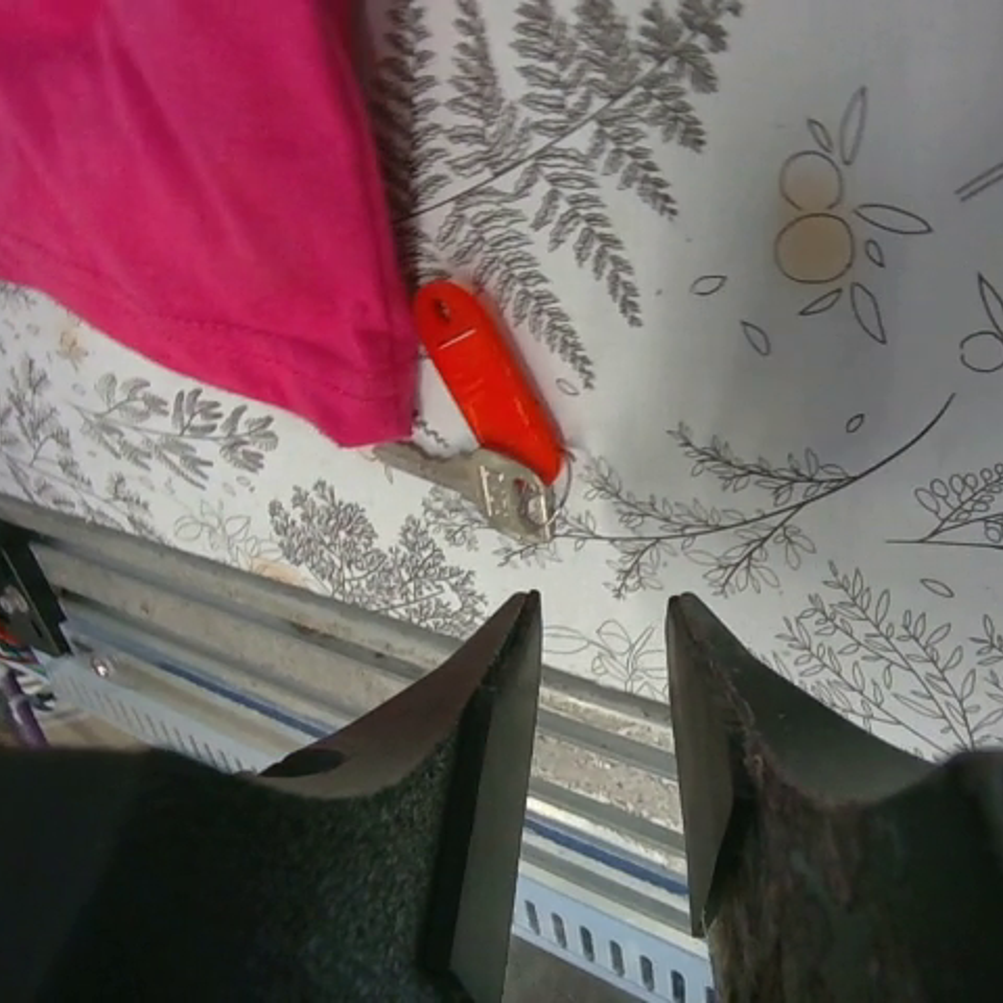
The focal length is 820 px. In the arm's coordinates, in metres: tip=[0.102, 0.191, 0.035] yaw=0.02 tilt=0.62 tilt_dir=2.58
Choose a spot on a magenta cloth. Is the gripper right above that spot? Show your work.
Magenta cloth: pixel (153, 161)
Going straight down, the gripper lands at: (676, 539)
Error right in the image ≈ -0.104 m
Error up in the image ≈ 0.070 m
Image right, in the arm's axes = (cos(yaw), sin(yaw)) = (cos(0.02), sin(0.02)) = (1.000, 0.020)
Image up, in the arm's axes = (-sin(yaw), cos(yaw)) = (-0.020, 1.000)
Move = error right * image right + error up * image up = -0.104 * (1.000, 0.020) + 0.070 * (-0.020, 1.000) = (-0.105, 0.068) m
New position = tip + move = (0.102, 0.191) + (-0.105, 0.068) = (-0.003, 0.259) m
Length of the move = sqrt((-0.105)^2 + 0.068^2) = 0.125 m
Lined up (within 0.02 m)? 0.125 >= 0.02, so no
